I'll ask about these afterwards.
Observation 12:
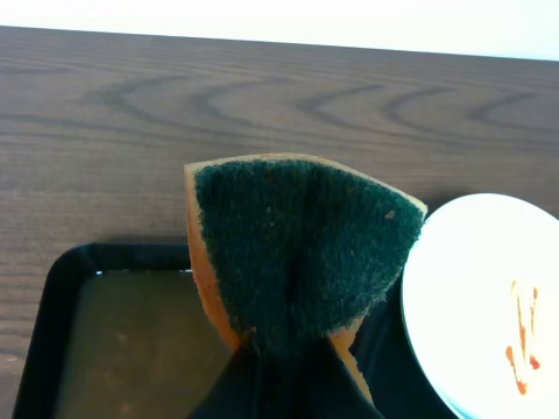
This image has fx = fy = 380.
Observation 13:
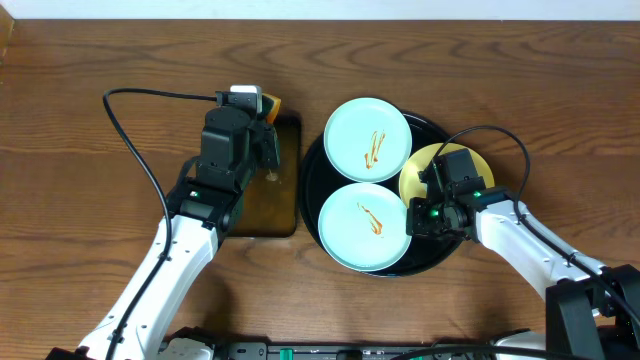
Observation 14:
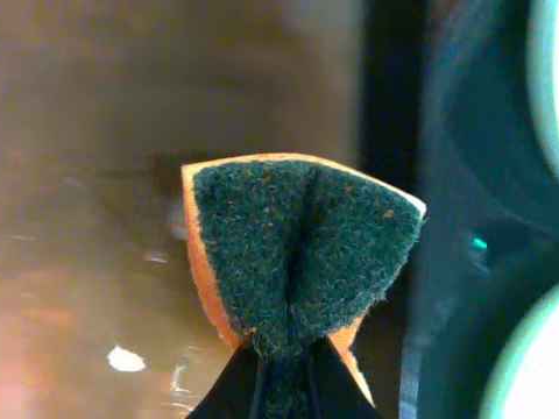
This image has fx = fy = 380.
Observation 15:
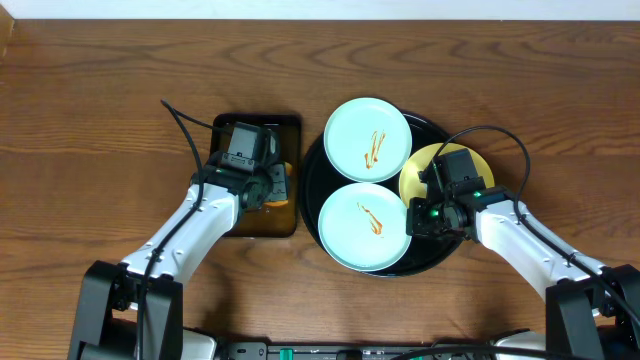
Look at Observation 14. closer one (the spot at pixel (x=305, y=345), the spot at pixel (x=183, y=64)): The spot at pixel (x=305, y=345)
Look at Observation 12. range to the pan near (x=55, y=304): 24.1 cm
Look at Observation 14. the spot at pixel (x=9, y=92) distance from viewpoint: 11.3 cm
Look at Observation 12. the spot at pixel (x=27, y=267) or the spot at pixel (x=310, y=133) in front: The spot at pixel (x=27, y=267)
